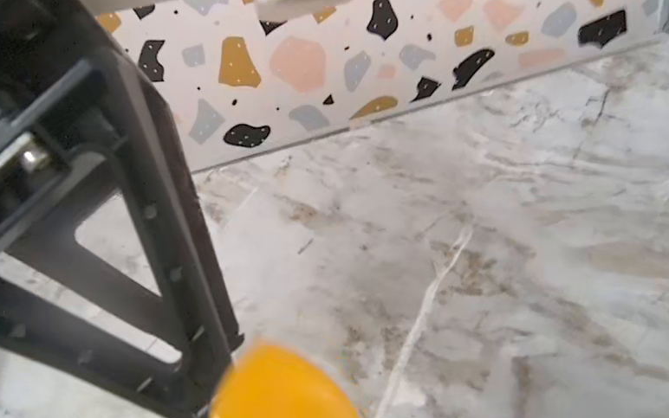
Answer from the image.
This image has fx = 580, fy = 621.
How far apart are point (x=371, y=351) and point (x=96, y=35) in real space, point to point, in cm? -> Approx. 26.4 centimeters.
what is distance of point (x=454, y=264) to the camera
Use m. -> Approx. 0.392 meters.
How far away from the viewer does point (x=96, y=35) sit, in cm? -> Approx. 12.4 centimeters.
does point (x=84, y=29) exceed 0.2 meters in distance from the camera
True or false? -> False.
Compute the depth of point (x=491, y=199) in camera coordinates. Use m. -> Approx. 0.435 meters.
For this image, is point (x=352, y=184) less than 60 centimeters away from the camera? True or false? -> True.
